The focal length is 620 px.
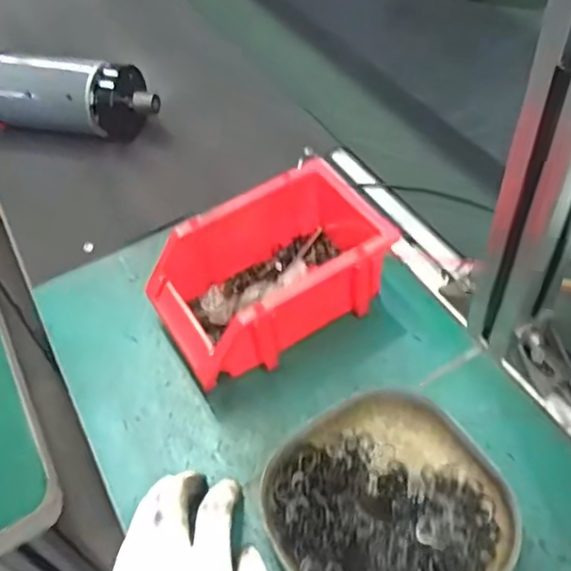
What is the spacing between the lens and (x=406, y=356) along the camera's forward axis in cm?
50.4

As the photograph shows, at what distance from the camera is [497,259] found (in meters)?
0.427

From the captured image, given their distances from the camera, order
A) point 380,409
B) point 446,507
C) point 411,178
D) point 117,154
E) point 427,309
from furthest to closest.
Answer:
point 117,154 > point 411,178 > point 427,309 > point 380,409 > point 446,507

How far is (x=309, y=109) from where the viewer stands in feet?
2.263

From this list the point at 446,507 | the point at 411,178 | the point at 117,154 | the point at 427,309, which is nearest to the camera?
the point at 446,507

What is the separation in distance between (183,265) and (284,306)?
11.4cm

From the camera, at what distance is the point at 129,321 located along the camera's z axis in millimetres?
548

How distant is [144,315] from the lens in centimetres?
54.8

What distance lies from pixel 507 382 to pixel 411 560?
0.157 metres

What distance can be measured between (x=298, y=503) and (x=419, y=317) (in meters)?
0.188

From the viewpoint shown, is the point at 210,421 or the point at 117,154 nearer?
the point at 210,421

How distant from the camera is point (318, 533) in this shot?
1.325 ft

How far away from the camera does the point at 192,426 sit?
0.478 meters

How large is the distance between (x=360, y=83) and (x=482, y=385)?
39.1 cm

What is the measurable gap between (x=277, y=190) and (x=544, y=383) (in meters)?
0.257

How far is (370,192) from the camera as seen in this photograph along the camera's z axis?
617mm

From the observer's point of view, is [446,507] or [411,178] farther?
[411,178]

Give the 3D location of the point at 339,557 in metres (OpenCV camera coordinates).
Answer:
(0.034, 0.168, 0.391)

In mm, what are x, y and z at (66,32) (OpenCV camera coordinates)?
(-307, -354, 862)

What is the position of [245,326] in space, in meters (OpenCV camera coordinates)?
(-0.028, 0.029, 0.443)

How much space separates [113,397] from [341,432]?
0.611ft

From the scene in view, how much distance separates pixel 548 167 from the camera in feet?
1.143
